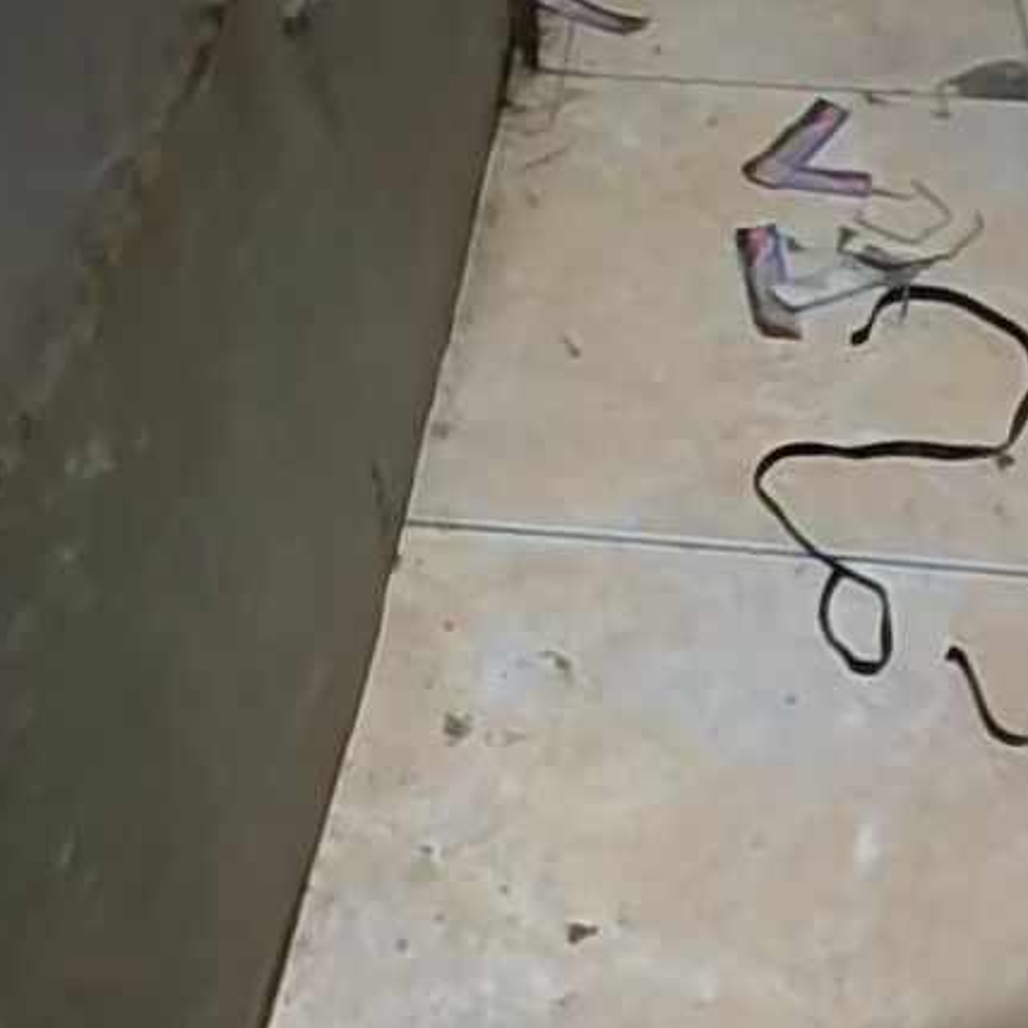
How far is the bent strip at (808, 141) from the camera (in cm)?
98.2
